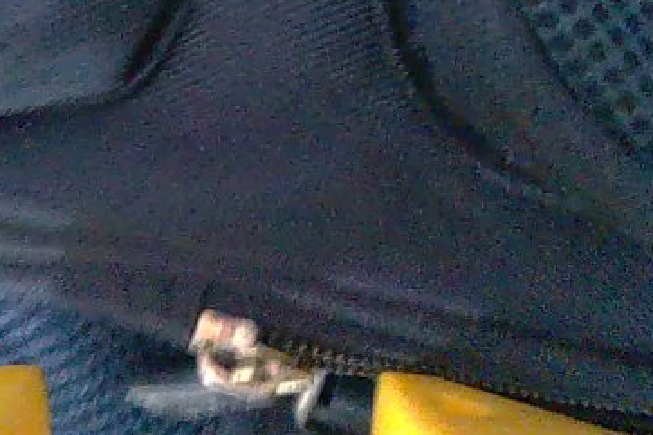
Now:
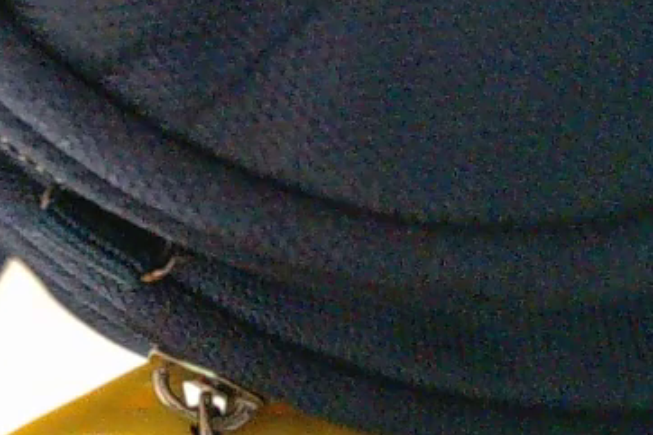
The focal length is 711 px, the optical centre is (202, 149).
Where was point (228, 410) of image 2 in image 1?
on the gripper
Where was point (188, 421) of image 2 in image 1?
on the gripper
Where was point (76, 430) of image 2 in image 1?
on the gripper
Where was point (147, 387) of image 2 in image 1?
on the gripper
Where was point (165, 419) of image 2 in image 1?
on the gripper
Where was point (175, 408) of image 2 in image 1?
on the gripper
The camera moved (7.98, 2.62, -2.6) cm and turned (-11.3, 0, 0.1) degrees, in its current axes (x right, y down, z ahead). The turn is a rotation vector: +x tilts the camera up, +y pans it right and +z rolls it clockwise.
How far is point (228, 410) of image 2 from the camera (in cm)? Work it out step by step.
Same point in image 1: it moves with the camera, so can't triangulate
Depth by eye: about 7.5 cm
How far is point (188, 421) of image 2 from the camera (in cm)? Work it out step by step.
Same point in image 1: it moves with the camera, so can't triangulate
Depth by eye: about 7.5 cm
